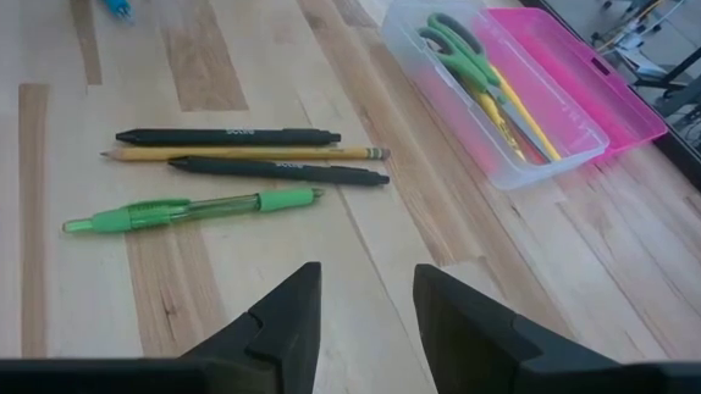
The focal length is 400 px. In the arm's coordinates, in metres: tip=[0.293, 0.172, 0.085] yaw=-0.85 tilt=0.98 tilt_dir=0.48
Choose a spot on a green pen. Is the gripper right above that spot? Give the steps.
Green pen: pixel (191, 207)
Spot straight below the gripper: (279, 363)
Offset right in the picture ≈ -0.057 m
Offset up in the picture ≈ 0.076 m
Picture right, in the arm's axes = (cos(yaw), sin(yaw)) = (cos(-0.85), sin(-0.85)) = (0.660, -0.751)
Picture up, in the arm's axes = (-sin(yaw), cos(yaw)) = (0.751, 0.660)
Move = offset right × picture right + offset up × picture up = -0.057 × (0.660, -0.751) + 0.076 × (0.751, 0.660) = (0.019, 0.093) m
Target = tip + move = (0.293, 0.172) + (0.019, 0.093) = (0.312, 0.265) m
Length of the move = √(0.019² + 0.093²) = 0.095 m
Lined up (within 0.02 m)? 0.095 ≥ 0.02, so no
